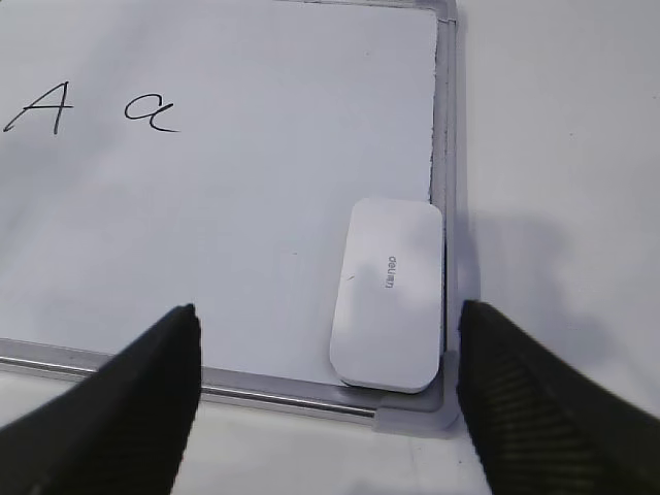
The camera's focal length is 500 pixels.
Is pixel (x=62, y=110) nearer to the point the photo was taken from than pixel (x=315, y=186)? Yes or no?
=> no
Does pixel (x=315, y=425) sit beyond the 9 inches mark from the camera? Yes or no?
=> yes
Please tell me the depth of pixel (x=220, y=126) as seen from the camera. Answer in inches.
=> 17
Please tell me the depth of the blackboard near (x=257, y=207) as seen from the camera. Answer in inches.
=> 15
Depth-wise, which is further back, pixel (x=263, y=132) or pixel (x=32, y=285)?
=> pixel (x=263, y=132)
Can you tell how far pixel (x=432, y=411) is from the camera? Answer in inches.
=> 11
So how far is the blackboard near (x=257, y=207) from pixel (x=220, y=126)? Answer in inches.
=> 4
